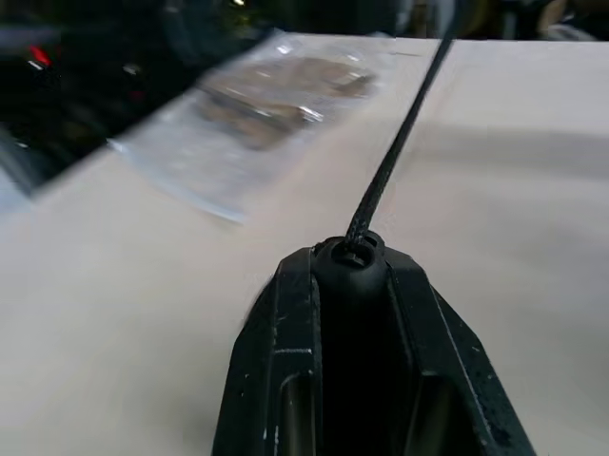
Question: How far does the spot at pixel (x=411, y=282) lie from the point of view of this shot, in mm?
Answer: Approximately 74 millimeters

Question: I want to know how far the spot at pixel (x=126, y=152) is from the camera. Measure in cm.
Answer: Approximately 46 centimeters

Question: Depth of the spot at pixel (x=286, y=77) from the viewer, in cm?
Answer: Approximately 49 centimeters

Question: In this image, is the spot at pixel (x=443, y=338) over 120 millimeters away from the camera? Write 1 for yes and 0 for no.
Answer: 0

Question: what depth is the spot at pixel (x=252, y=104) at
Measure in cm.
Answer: Approximately 46 centimeters

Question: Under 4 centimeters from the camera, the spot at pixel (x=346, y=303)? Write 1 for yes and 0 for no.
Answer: 0

